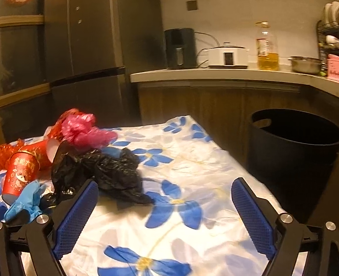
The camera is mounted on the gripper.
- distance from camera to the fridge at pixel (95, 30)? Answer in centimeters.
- approximately 83.1 cm
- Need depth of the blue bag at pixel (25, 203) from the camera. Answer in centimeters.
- approximately 17.1 cm
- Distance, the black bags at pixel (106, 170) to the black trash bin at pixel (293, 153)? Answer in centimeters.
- approximately 27.9 cm
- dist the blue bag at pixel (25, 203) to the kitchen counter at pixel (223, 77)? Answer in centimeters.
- approximately 89.4 cm
